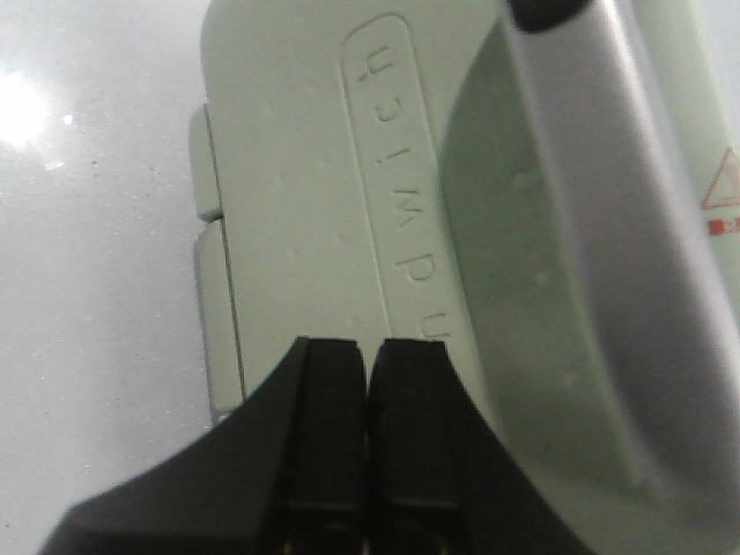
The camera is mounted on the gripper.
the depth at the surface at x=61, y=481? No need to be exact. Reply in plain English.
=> 25 cm.
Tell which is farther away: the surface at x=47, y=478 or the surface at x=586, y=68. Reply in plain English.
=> The surface at x=47, y=478 is farther.
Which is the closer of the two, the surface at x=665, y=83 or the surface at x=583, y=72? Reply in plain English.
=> The surface at x=583, y=72 is closer to the camera.
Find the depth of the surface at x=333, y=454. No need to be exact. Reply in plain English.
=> Around 8 cm.
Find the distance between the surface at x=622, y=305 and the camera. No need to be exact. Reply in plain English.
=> Roughly 10 cm from the viewpoint.
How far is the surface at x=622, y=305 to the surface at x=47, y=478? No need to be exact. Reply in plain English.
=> About 26 cm apart.
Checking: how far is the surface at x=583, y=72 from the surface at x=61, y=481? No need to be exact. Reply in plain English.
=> Approximately 27 cm.
